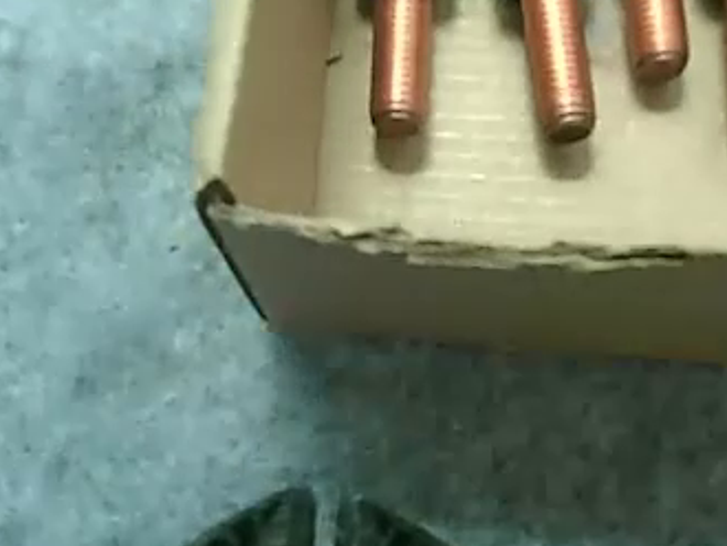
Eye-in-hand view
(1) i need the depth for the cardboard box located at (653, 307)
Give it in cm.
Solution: 12.9 centimeters from the camera.
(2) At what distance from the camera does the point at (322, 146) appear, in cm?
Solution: 17.6 centimeters from the camera.
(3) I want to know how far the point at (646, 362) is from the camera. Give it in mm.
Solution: Estimated at 160 millimeters.
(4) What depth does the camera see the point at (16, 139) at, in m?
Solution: The depth is 0.182 meters.
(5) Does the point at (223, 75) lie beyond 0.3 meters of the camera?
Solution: no
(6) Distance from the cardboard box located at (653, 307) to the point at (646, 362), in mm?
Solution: Best guess: 34 millimeters.
